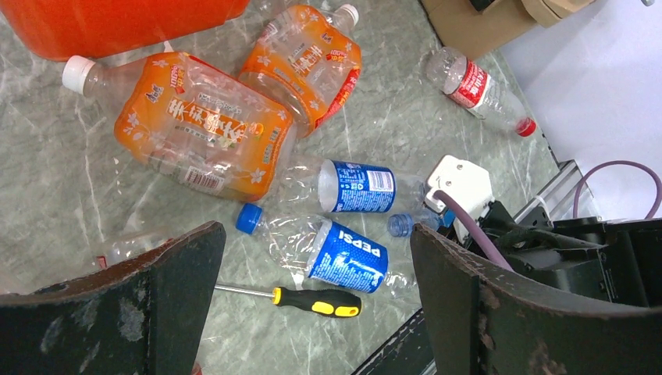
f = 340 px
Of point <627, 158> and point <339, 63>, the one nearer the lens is point <339, 63>.
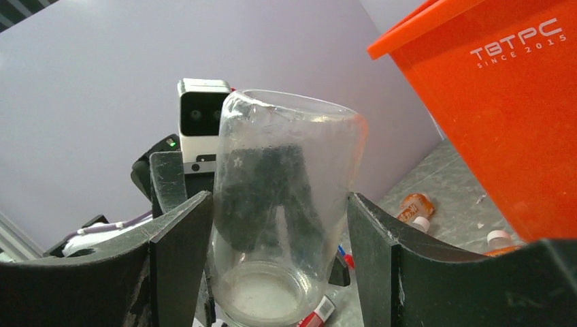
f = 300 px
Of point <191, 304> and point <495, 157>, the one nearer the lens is point <191, 304>.
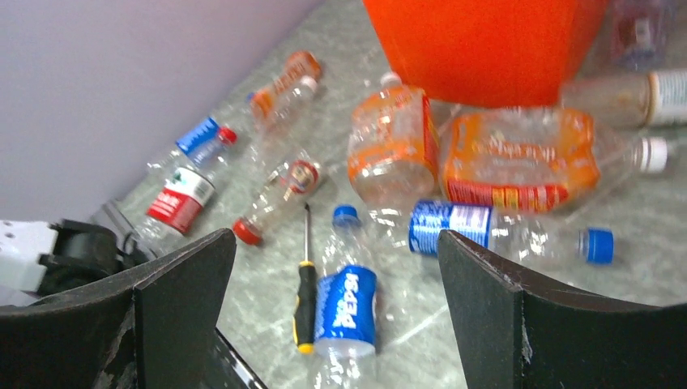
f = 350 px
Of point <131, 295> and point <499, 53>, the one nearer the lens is point <131, 295>.
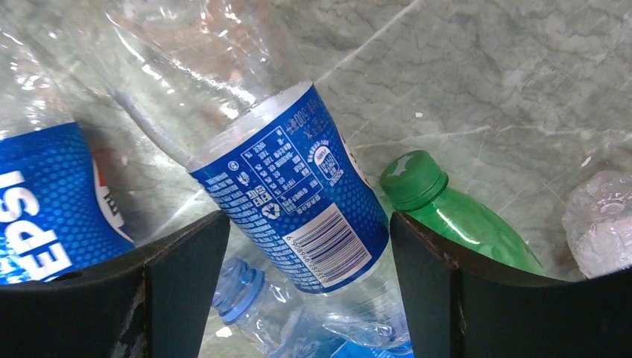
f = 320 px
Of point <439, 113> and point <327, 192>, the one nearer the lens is point <327, 192>.
